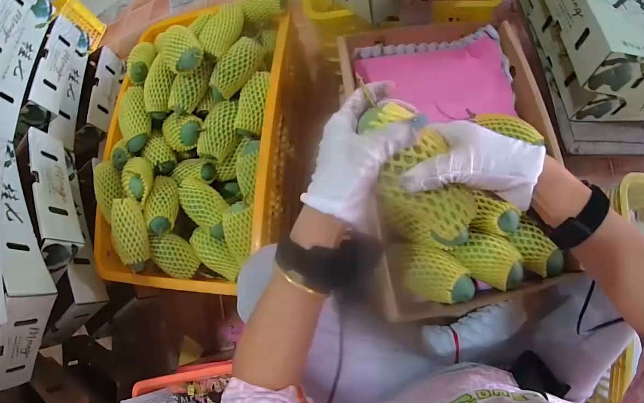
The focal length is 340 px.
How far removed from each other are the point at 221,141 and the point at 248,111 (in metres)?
0.072

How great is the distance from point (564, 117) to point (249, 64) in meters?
0.638

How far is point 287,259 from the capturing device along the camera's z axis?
11.44 inches

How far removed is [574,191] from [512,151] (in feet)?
0.200

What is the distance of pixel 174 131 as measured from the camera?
1.952ft

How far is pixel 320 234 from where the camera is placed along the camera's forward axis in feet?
0.881

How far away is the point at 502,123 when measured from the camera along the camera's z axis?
41.8 cm

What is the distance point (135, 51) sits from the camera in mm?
603

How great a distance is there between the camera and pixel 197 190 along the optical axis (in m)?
0.594

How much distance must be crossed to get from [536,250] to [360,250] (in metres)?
0.261

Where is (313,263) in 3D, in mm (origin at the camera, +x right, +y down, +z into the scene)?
(-8, 55, 299)

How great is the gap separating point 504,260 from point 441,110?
26.7cm

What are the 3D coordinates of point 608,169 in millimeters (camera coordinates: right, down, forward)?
(794, -108, 691)

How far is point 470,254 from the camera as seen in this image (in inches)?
15.56

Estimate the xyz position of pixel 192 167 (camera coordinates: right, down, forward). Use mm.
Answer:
(-261, -69, 634)

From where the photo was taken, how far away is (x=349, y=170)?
246mm

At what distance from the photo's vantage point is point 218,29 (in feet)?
1.808
